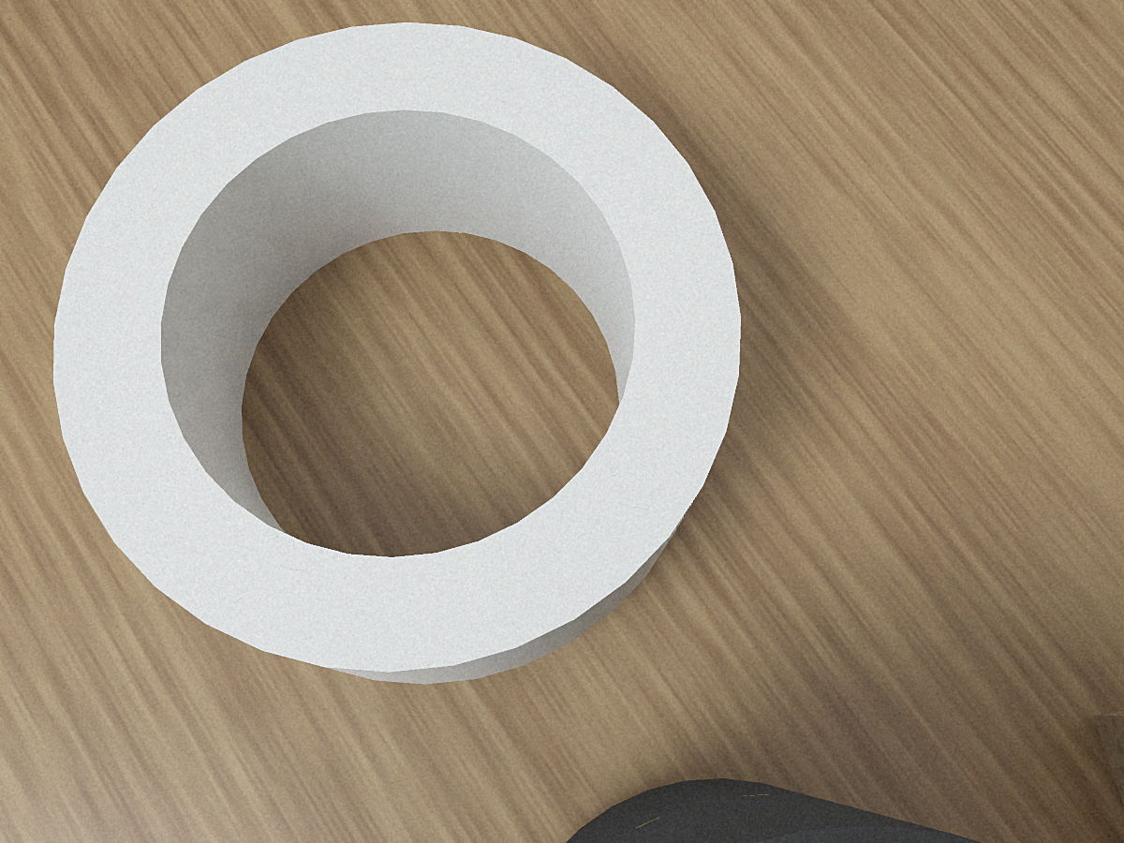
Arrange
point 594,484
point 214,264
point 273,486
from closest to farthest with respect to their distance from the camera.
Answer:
point 594,484, point 214,264, point 273,486

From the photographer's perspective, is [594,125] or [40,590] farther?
[40,590]

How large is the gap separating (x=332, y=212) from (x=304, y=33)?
0.06 metres

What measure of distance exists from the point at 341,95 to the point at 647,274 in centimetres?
6.1

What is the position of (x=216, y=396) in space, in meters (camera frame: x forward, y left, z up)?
(0.209, 0.064, 0.005)

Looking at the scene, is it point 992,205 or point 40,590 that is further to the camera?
point 992,205

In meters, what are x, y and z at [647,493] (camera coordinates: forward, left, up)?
(0.173, -0.013, -0.011)

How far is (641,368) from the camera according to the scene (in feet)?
0.59

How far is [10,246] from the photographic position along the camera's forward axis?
23.5 cm

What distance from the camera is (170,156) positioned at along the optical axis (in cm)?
18.8

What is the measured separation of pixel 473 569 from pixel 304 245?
0.09 meters

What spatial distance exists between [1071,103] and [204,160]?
0.18 m

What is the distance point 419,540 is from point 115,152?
108mm

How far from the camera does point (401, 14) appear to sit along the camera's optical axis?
0.822 ft

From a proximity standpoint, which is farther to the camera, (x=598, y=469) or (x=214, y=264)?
(x=214, y=264)

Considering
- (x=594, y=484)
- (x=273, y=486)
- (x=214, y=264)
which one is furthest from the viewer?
(x=273, y=486)

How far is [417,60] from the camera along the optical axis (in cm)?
19.3

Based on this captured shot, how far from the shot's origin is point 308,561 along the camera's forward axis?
0.17 m

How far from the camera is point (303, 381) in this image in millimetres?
228

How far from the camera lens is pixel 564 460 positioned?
22.4 centimetres

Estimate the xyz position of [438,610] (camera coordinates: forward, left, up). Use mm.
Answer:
(168, 18, -28)

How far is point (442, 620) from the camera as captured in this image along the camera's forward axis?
6.62 inches

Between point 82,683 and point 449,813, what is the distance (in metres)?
0.07
